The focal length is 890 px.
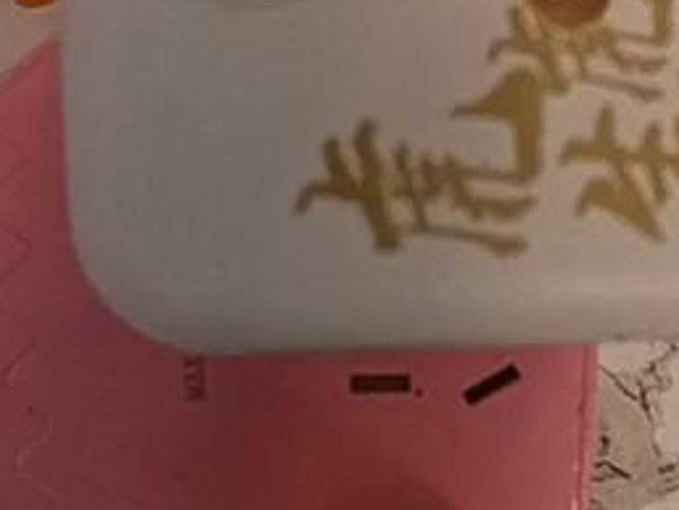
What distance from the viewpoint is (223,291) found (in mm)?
50

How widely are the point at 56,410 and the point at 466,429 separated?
0.176 ft

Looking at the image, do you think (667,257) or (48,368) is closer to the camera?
(667,257)

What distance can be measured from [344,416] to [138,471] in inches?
1.12

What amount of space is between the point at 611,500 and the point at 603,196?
0.190m

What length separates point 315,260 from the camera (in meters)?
0.049

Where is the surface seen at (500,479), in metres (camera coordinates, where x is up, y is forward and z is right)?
(-0.029, 0.113, 0.021)

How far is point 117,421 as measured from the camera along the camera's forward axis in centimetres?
11.2

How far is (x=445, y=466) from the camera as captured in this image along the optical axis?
4.44 inches

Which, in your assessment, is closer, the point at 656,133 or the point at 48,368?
the point at 656,133

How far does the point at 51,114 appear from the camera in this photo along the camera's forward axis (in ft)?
0.352

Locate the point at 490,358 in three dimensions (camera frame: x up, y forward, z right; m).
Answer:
(-0.013, 0.111, 0.019)

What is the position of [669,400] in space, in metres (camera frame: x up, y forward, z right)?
(-0.038, 0.224, 0.088)

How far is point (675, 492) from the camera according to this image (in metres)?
0.218

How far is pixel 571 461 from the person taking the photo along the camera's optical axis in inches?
4.44

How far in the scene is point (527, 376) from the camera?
11.1 cm

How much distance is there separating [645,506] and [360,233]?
0.646ft

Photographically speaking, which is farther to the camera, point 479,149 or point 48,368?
point 48,368

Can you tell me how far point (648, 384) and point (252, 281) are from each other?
19.8cm

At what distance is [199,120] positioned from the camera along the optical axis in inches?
1.92

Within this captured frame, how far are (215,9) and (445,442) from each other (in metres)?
0.077
